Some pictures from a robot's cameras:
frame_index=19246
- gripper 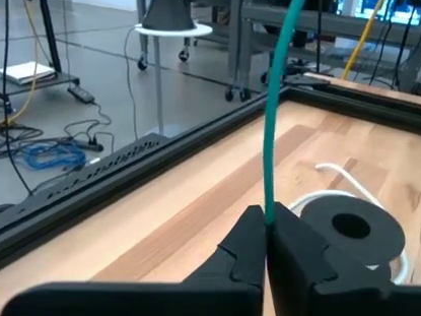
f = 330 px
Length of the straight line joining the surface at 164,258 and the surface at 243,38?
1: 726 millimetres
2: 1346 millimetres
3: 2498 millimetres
3
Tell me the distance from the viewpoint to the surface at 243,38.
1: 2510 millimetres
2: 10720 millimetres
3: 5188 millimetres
1
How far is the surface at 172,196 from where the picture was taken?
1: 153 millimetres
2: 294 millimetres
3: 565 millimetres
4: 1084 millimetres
2
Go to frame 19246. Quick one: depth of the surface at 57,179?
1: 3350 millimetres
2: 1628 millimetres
2
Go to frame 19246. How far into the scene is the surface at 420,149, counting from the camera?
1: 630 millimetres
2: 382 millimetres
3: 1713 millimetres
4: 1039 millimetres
2
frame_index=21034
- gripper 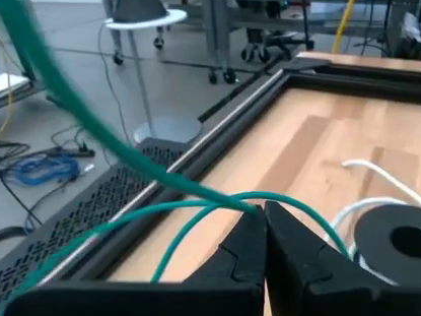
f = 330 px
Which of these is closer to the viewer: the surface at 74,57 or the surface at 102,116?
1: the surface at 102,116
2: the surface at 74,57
1
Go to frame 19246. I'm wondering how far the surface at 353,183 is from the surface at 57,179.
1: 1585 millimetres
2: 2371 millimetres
1
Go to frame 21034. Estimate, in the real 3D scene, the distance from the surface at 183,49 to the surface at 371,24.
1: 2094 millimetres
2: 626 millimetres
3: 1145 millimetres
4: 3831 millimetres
1
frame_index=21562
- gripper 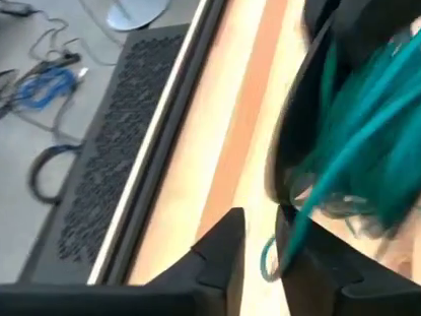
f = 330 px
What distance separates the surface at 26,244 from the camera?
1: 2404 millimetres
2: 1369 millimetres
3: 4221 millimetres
2
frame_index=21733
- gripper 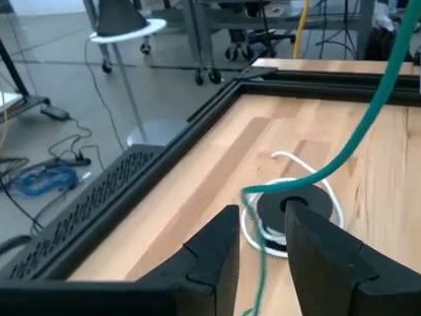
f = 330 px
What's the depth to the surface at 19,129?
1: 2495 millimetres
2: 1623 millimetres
1
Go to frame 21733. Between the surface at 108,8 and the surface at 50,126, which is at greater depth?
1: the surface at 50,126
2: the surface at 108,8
1
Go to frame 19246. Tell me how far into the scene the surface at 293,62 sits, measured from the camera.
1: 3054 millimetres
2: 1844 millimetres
1
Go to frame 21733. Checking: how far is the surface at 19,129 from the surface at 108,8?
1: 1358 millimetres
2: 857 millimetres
1
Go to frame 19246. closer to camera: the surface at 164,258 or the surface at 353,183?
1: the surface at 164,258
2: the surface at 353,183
1
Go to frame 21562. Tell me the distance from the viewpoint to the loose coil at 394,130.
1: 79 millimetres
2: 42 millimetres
1
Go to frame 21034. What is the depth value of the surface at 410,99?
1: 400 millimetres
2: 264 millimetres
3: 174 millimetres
1
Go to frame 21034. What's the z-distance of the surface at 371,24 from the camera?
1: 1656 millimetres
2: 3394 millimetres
1
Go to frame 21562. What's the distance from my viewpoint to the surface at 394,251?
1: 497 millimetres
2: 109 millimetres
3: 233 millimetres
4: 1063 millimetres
3
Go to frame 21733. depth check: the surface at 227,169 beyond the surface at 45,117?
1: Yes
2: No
2
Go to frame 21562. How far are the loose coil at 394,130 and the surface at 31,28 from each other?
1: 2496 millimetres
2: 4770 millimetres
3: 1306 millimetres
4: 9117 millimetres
1
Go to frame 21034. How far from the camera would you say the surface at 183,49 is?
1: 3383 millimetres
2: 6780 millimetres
1
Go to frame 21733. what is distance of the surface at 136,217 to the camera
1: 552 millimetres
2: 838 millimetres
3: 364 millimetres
3
